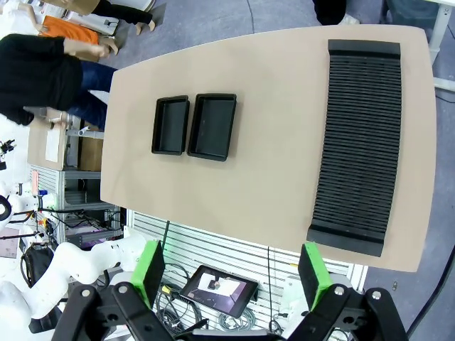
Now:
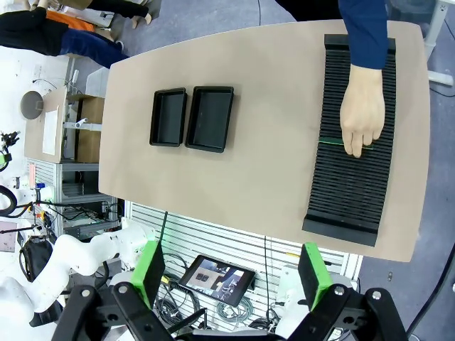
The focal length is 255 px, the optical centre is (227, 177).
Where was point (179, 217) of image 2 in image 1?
[181, 226]
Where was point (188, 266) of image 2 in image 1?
[189, 276]
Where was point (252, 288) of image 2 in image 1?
[255, 299]
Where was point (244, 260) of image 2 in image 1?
[246, 271]
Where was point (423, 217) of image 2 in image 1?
[428, 225]
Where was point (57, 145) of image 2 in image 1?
[60, 153]
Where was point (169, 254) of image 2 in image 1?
[171, 264]
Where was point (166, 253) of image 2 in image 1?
[167, 263]
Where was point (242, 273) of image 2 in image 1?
[244, 283]
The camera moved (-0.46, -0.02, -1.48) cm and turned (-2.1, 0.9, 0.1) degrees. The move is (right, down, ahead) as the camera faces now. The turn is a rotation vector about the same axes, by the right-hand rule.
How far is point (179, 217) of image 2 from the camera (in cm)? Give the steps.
In image 1: (181, 226)
Lens distortion: small
Corrected for the turn = (181, 226) rotated by (2.1, -0.9, -0.1) degrees = (177, 217)
Disparity in x = 177 - 179 = -2 px, too small to triangulate
Depth by eye ≈ 100.6 cm
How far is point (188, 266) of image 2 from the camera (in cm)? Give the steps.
In image 1: (189, 276)
Lens distortion: too large to triangulate
Depth by eye ≈ 99.2 cm
